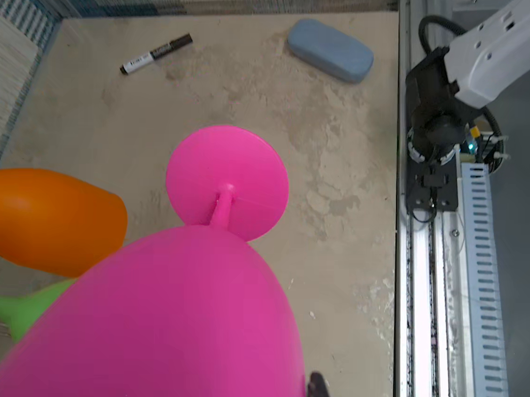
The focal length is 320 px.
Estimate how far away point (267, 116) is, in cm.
54.6
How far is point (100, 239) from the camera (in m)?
0.278
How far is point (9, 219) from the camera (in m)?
0.228
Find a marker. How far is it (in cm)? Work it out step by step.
Pixel: (157, 52)
Endpoints: (121, 71), (190, 37)
Span in the image = √((190 − 121)² + (71 − 37)²) = 77 px
True span ≈ 14.5 cm
Depth = focal length × true span / span in the image = 320 × 14.5 / 77 = 60.3 cm
